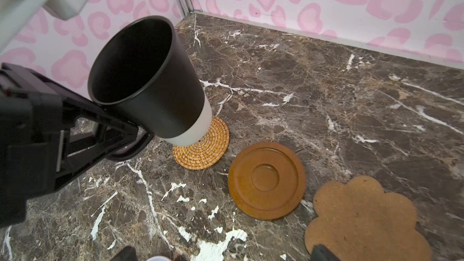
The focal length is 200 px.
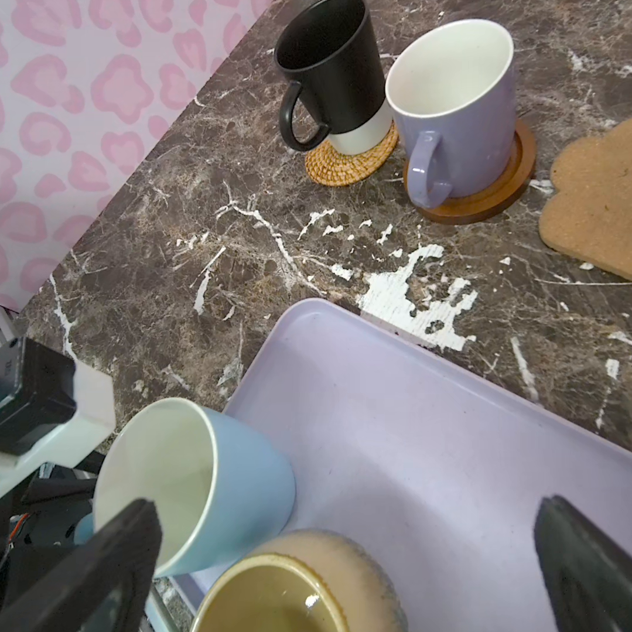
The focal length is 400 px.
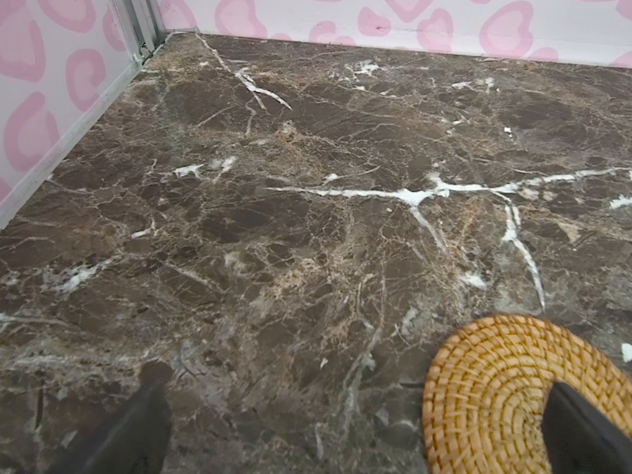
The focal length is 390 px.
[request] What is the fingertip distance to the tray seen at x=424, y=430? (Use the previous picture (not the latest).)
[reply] The gap is 18.3 centimetres.
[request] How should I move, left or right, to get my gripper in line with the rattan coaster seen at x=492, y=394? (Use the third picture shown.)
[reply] The rattan coaster seen at x=492, y=394? right.
